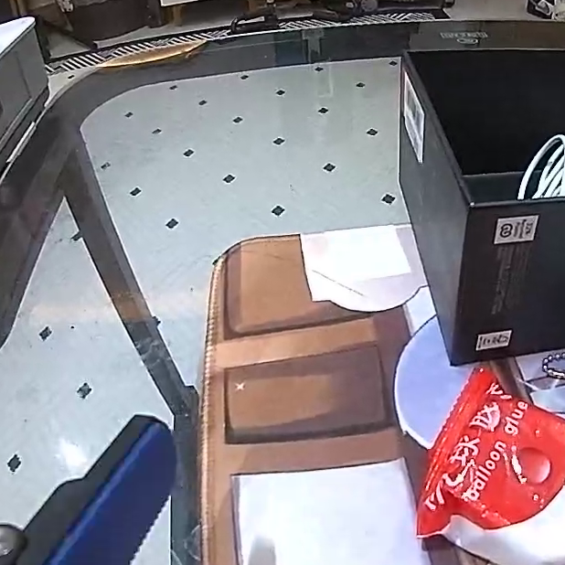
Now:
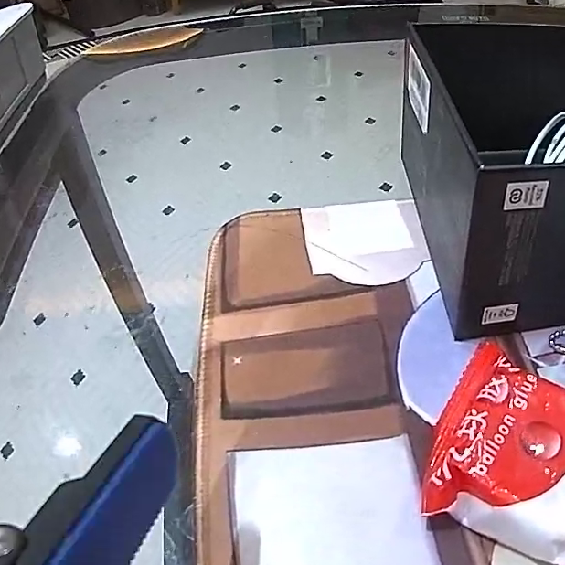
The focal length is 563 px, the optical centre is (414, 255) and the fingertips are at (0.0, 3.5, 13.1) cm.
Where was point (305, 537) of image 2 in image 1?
[307, 557]
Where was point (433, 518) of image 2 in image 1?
[428, 540]
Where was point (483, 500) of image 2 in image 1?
[475, 523]
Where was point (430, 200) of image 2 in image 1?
[426, 226]
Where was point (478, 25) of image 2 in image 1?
[471, 51]
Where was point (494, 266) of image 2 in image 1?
[486, 296]
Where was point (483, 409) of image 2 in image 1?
[475, 436]
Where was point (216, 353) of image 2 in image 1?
[219, 379]
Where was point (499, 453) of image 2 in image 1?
[490, 478]
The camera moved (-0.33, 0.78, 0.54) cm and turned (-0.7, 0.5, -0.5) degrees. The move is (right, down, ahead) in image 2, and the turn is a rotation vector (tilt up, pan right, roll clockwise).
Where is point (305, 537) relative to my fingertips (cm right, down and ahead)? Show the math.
Match in image 1: (307, 557)
Lens distortion: too large to triangulate
Depth ~ 14.4 cm
Right of the camera ~ -3.1 cm
Down from the camera ~ 8.0 cm
From the fingertips = (right, down, depth) - fingertips = (-3.1, 8.0, 14.4) - (0.0, 3.5, 13.1) = (-3.1, 4.5, 1.3) cm
Between the fingers? no
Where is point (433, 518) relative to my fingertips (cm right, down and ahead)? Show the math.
Match in image 1: (428, 540)
Lens distortion: too large to triangulate
Depth ~ 15.0 cm
Right of the camera ~ 0.6 cm
Down from the camera ~ 7.6 cm
From the fingertips = (right, down, depth) - fingertips = (0.6, 7.6, 15.0) - (0.0, 3.5, 13.1) = (0.6, 4.1, 1.9) cm
Between the fingers? no
